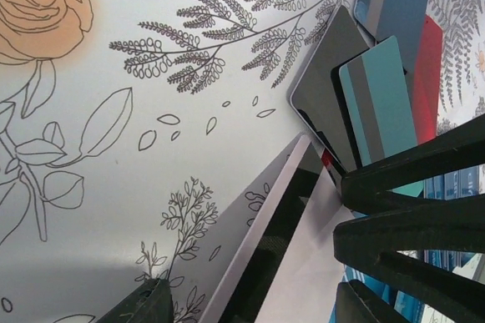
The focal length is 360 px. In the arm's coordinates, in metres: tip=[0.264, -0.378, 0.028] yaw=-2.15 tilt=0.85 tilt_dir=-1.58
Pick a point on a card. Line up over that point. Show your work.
Card: pixel (314, 100)
Going straight down, the gripper lands at: (210, 281)
Error right in the picture ≈ 0.048 m
Error up in the picture ≈ 0.059 m
Picture right, in the arm's axes = (cos(yaw), sin(yaw)) = (cos(-2.15), sin(-2.15)) = (-0.547, -0.837)
Picture up, in the arm's axes = (-sin(yaw), cos(yaw)) = (0.837, -0.547)
Move = error right * picture right + error up * picture up = 0.048 * (-0.547, -0.837) + 0.059 * (0.837, -0.547) = (0.023, -0.072) m
Goal = tip + move = (0.264, -0.378) + (0.023, -0.072) = (0.287, -0.450) m
Distance to move = sqrt(0.023^2 + (-0.072)^2) = 0.076 m
Lined up to begin with (within 0.02 m)? 0.076 >= 0.02, so no
